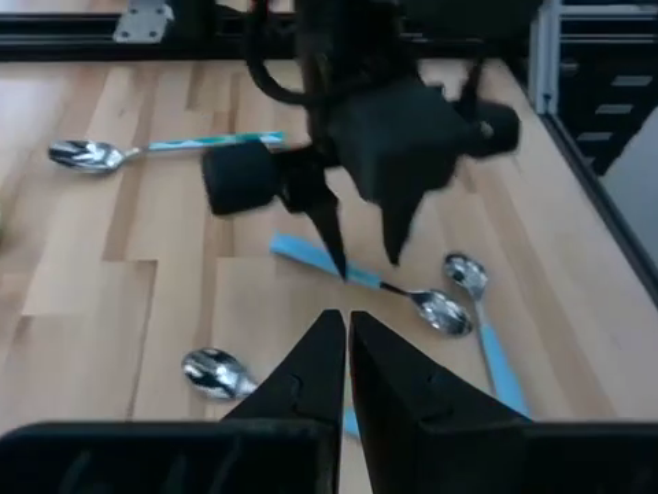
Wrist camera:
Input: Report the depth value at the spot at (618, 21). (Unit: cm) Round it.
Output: ~56 centimetres
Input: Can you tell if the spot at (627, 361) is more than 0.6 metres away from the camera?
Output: no
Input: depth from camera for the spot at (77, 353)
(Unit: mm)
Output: ~275 millimetres
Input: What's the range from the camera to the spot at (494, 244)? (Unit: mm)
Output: ~357 millimetres
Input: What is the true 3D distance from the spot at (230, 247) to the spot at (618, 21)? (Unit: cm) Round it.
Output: ~55 centimetres
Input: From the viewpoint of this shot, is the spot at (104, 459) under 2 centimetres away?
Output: no
